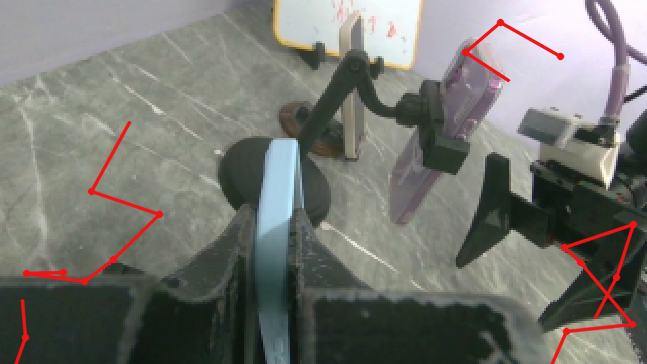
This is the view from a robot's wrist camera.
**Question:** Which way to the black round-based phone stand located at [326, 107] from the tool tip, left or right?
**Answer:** Right.

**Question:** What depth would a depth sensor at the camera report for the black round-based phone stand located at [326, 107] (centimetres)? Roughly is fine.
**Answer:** 30 cm.

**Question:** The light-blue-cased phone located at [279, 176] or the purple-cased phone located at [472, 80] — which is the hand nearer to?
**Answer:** The light-blue-cased phone.

